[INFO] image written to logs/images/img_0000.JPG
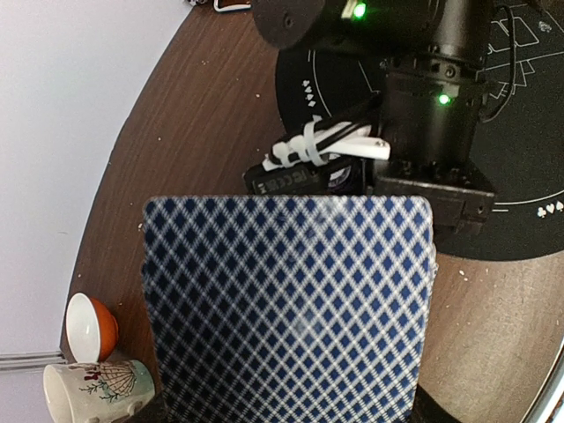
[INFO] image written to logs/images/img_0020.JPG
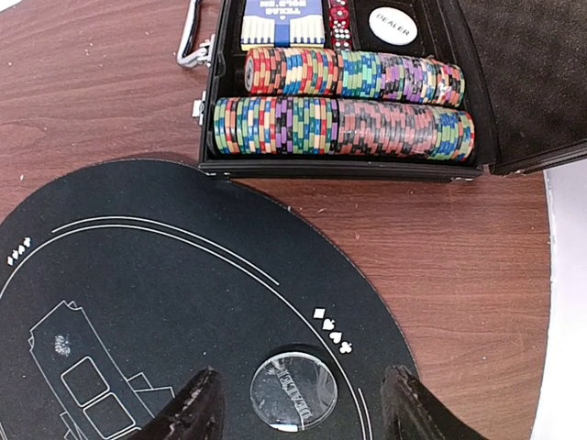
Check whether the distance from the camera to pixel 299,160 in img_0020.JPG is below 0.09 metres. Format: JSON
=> {"estimate": false}
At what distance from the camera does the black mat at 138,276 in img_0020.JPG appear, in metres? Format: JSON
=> {"estimate_m": 0.210}
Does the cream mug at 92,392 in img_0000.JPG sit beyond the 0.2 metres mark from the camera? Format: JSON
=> {"estimate": true}
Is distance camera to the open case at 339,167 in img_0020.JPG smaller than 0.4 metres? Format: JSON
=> {"estimate": true}
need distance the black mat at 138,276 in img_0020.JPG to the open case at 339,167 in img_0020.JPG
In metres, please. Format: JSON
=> {"estimate_m": 0.165}
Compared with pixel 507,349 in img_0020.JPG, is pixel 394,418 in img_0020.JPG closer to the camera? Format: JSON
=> {"estimate": true}
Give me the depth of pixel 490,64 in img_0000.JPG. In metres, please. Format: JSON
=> {"estimate_m": 0.240}
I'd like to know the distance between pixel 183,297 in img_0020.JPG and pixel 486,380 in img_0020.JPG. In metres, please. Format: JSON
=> {"estimate_m": 0.260}
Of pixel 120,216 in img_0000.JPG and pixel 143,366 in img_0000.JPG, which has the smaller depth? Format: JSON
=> {"estimate": "pixel 143,366 in img_0000.JPG"}
